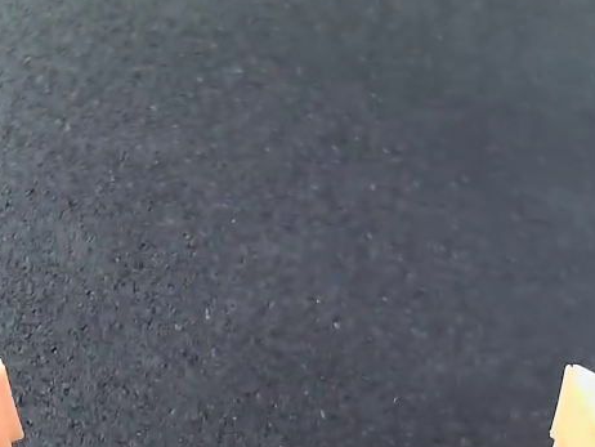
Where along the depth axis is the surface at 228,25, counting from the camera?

12.0 in

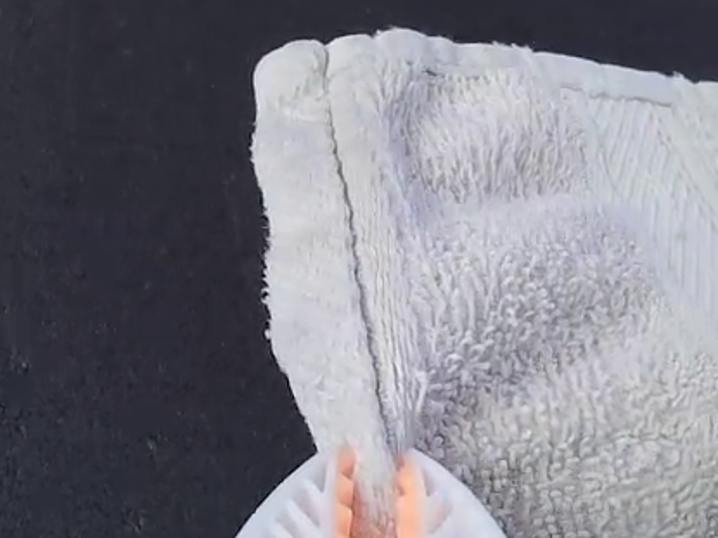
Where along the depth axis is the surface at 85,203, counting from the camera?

8.0 in

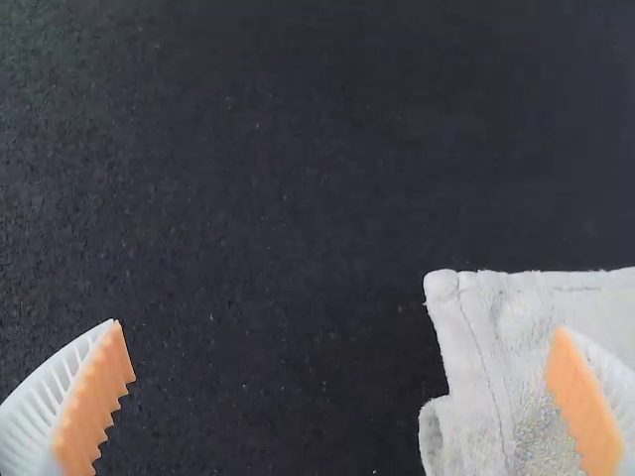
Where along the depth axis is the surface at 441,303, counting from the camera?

8.1 in

